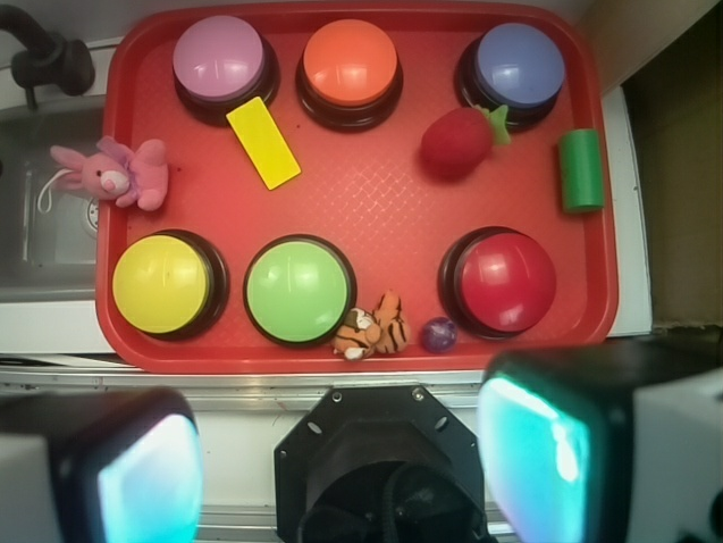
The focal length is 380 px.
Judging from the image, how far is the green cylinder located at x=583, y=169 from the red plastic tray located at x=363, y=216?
My estimate is 176 millimeters.
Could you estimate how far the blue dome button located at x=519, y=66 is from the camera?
The camera is 286 millimeters from the blue dome button located at x=519, y=66.
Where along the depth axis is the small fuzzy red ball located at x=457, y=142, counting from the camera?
The depth is 275 millimeters.
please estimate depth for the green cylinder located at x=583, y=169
It's about 291 millimeters away.
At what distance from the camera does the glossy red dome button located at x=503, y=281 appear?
Depth: 272 millimeters.
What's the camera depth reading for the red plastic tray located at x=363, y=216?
The red plastic tray located at x=363, y=216 sits about 308 millimeters away.
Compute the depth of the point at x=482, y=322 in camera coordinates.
The camera is 276 millimeters from the point at x=482, y=322.
